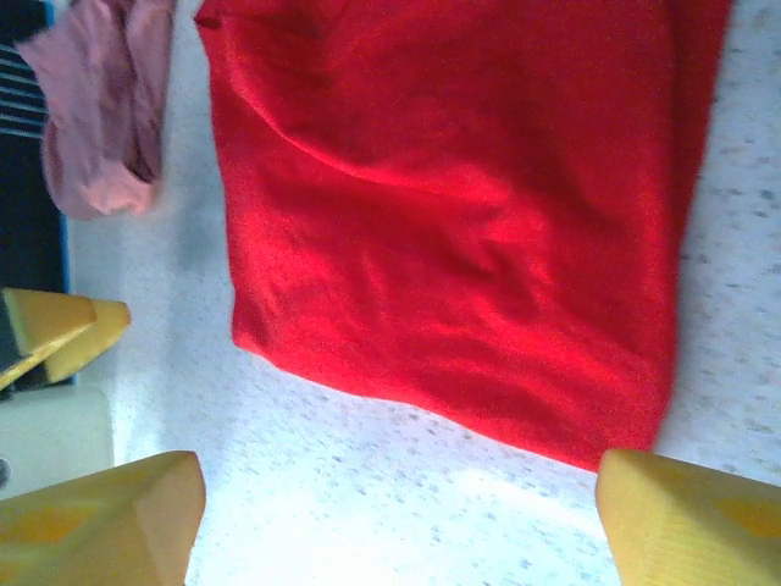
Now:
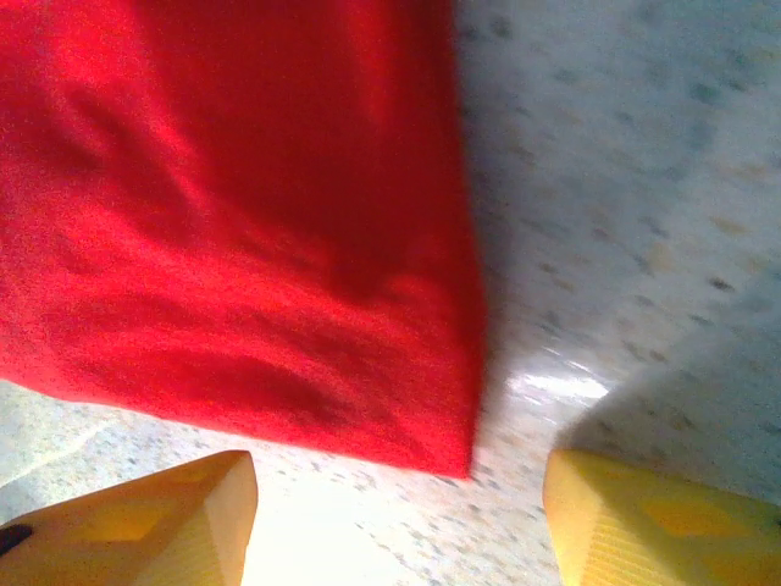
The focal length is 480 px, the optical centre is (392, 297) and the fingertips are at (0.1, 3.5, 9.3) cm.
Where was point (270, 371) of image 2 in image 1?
[529, 397]
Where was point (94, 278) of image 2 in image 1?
[453, 326]
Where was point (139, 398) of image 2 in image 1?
[441, 401]
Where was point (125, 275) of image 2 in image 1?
[472, 327]
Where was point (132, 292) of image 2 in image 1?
[469, 336]
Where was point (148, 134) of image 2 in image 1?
[526, 270]
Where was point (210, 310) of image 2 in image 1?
[511, 356]
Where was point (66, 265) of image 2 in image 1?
[438, 317]
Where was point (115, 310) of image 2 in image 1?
[453, 343]
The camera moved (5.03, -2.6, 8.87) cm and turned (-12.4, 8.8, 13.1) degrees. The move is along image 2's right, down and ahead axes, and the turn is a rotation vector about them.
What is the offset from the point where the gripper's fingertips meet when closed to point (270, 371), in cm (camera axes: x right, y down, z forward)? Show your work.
Match in image 1: (529, 397)
Lens distortion: small
Without the rotation = (529, 397) rotated by (12.4, -8.8, -13.1) degrees = (457, 267)
Parallax in x = 457 − 270 = 187 px
Pixels from centre = 457 − 392 = 65 px
Depth = (focal length × move right − pixels from centre × move ahead) ÷ parallax = (480 × 5.03 − 65 × 8.87) ÷ 187 = (2414.4 − 576.55) ÷ 187 = 1837.85 ÷ 187 = 9.8 cm
Right of the camera = (x − centre x) × depth ÷ focal length = (270 − 392) × 9.8 ÷ 480 = -2.5 cm
Down from the camera = (y − centre y) × depth ÷ focal length = (371 − 297) × 9.8 ÷ 480 = 1.5 cm
Offset = (right, down, depth) − fingertips = (-2.5, 1.5, 9.8) − (0.1, 3.5, 9.3) = (-2.6, -2.0, 0.5) cm
Between the fingers? maybe
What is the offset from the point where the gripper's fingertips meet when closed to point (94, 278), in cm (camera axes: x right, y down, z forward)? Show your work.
Match in image 1: (453, 326)
Lens distortion: small
Without the rotation = (453, 326) rotated by (12.4, -8.8, -13.1) degrees = (373, 216)
Parallax in x = 373 − 94 = 279 px
Pixels from centre = 373 − 392 = -19 px
Depth = (focal length × move right − pixels from centre × move ahead) ÷ parallax = (480 × 5.03 − (-19) × 8.87) ÷ 279 = (2414.4 − (-168.53)) ÷ 279 = 2582.93 ÷ 279 = 9.3 cm
Right of the camera = (x − centre x) × depth ÷ focal length = (94 − 392) × 9.3 ÷ 480 = -5.8 cm
Down from the camera = (y − centre y) × depth ÷ focal length = (278 − 297) × 9.3 ÷ 480 = -0.4 cm
Offset = (right, down, depth) − fingertips = (-5.8, -0.4, 9.3) − (0.1, 3.5, 9.3) = (-5.9, -3.9, 0.0) cm
Between the fingers? no
